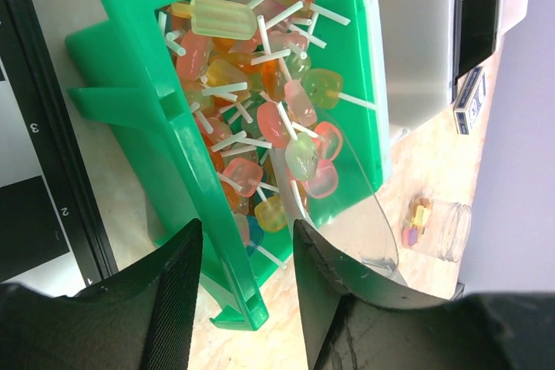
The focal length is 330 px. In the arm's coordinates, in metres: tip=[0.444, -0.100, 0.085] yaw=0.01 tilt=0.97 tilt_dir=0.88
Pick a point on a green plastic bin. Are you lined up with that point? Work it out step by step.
Green plastic bin: pixel (132, 99)
Where the gripper would land, going straight down: (188, 208)
Offset right in the picture ≈ -0.051 m
Offset up in the picture ≈ 0.054 m
Picture right, in the arm's axes = (cos(yaw), sin(yaw)) = (cos(0.01), sin(0.01)) = (1.000, 0.010)
Picture up, in the arm's axes = (-sin(yaw), cos(yaw)) = (-0.010, 1.000)
Move = offset right · picture right + offset up · picture up = -0.051 · (1.000, 0.010) + 0.054 · (-0.010, 1.000) = (-0.052, 0.053) m
Goal = tip + move = (0.444, -0.100) + (-0.052, 0.053) = (0.392, -0.047) m
Distance to move = √((-0.052)² + 0.053²) = 0.074 m
Lined up (within 0.02 m)? 0.074 ≥ 0.02, so no
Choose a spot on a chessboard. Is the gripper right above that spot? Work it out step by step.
Chessboard: pixel (10, 227)
Where the gripper would land, going straight down: (188, 208)
Offset right in the picture ≈ -0.081 m
Offset up in the picture ≈ 0.007 m (measured in the arm's xy plane; from this camera angle, the point appears below the landing spot)
Picture right, in the arm's axes = (cos(yaw), sin(yaw)) = (cos(0.01), sin(0.01)) = (1.000, 0.010)
Picture up, in the arm's axes = (-sin(yaw), cos(yaw)) = (-0.010, 1.000)
Move = offset right · picture right + offset up · picture up = -0.081 · (1.000, 0.010) + 0.007 · (-0.010, 1.000) = (-0.081, 0.006) m
Goal = tip + move = (0.444, -0.100) + (-0.081, 0.006) = (0.363, -0.094) m
Distance to move = √((-0.081)² + 0.006²) = 0.081 m
Lined up (within 0.02 m)? 0.081 ≥ 0.02, so no
